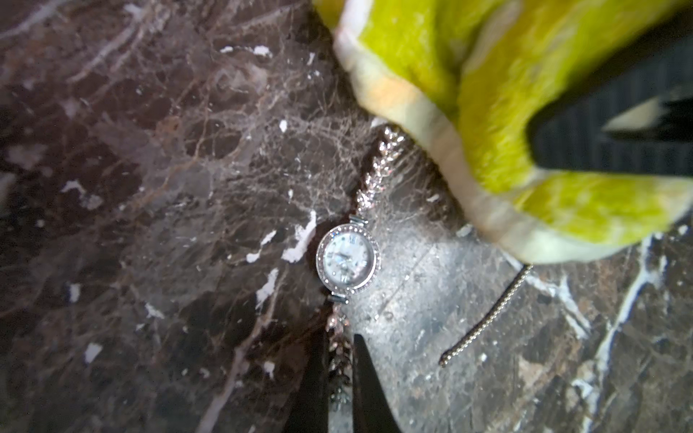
Going by the hand-eye camera, the hand must shift toward the watch at (348, 258) up.
Relative to the jaws, the side-to-side position of the watch at (348, 258) is 0.003 metres right.
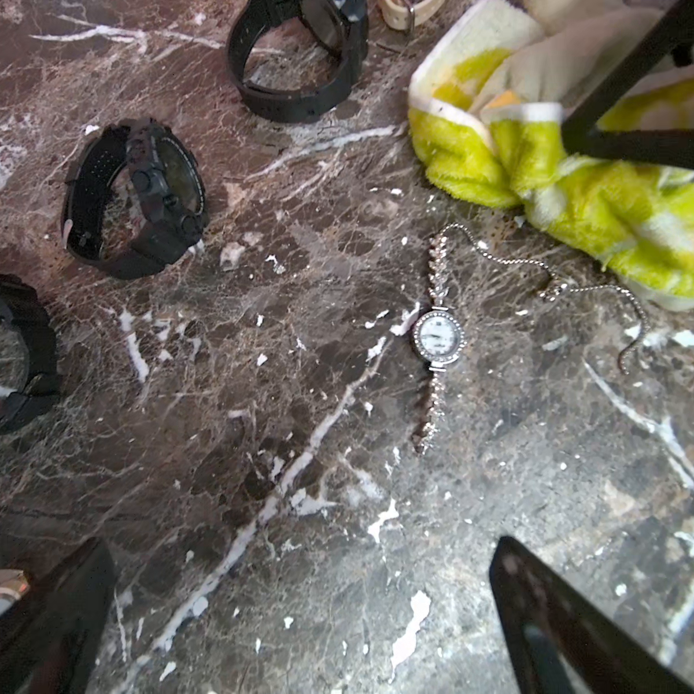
Relative to the jaws, the side-to-side position of the silver watch at (439, 336) is 0.072 metres right.
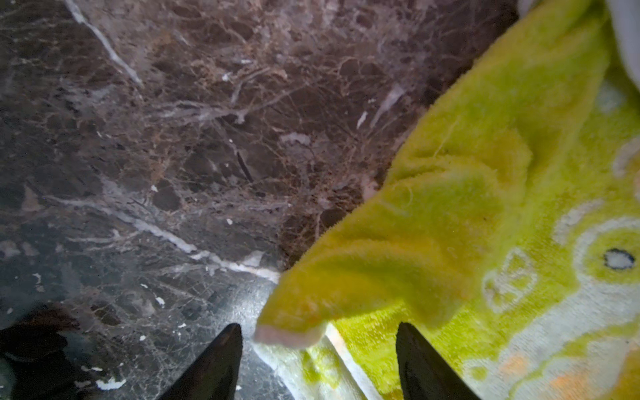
Relative to the jaws, the side-to-side position of the yellow-green towel at (485, 207) is 0.075 metres right.
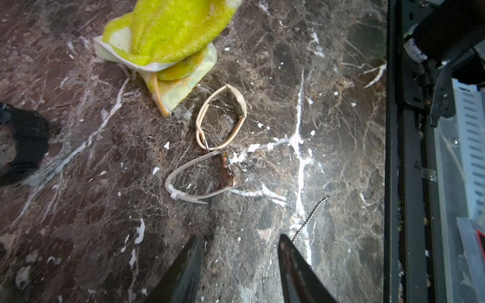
Relative to the jaws, the side-to-side position of the beige watch at (241, 105) is 0.003 metres right.
